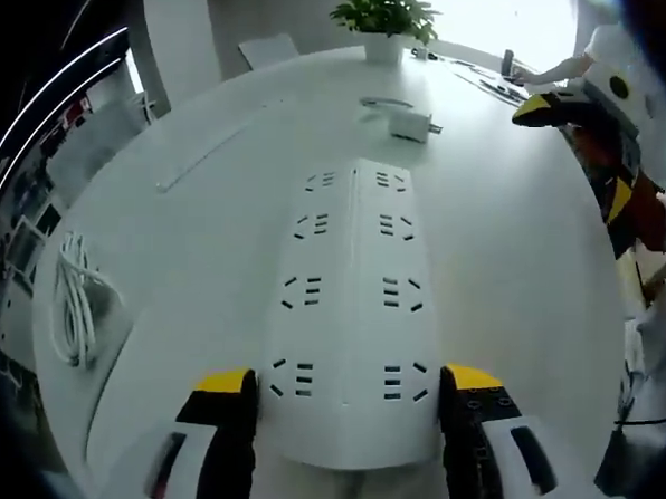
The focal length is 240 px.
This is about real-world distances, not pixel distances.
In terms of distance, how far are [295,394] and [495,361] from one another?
0.12 metres

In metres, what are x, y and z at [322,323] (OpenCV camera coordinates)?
(-0.005, 0.035, 0.110)

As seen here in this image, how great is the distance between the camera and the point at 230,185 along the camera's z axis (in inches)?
9.15

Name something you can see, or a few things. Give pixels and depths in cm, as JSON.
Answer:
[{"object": "white desk", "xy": [198, 219], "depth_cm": 20.8}, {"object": "charger", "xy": [407, 123], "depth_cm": 24.6}, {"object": "white table", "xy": [533, 264], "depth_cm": 14.7}, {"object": "power strip", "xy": [352, 308], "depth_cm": 11.2}]

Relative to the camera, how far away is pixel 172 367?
0.409 ft

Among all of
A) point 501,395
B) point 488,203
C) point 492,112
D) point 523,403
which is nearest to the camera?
point 501,395

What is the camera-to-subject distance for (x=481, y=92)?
0.46 meters

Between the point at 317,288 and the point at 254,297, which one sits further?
the point at 254,297

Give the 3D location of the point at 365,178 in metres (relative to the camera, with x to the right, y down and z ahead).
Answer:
(0.024, -0.053, 0.168)

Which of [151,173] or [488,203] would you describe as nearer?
[488,203]

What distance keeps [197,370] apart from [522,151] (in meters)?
0.47

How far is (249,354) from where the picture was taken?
13.0cm

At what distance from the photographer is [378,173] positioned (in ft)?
0.57

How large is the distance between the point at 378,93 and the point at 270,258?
1.323 feet

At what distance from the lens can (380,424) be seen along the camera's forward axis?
0.08m

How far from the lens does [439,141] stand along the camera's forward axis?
25.9 cm

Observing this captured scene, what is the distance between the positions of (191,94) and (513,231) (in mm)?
2819

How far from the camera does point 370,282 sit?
12.0cm
